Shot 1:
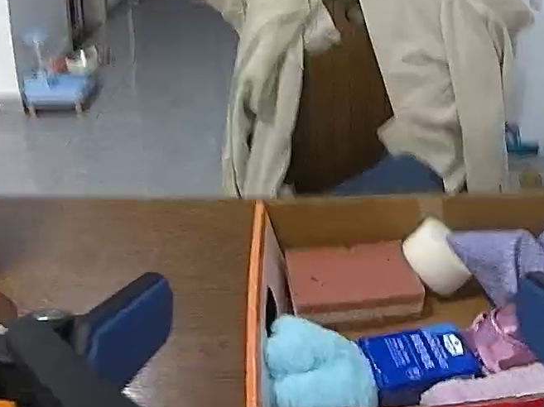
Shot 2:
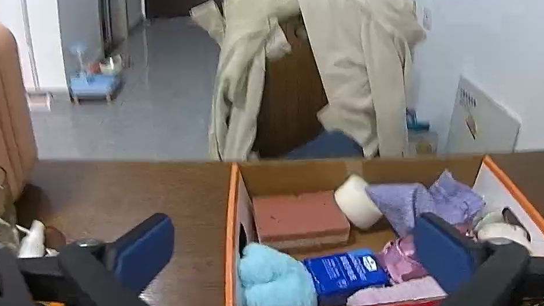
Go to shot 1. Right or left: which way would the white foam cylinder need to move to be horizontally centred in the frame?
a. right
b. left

b

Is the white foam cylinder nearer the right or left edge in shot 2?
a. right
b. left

a

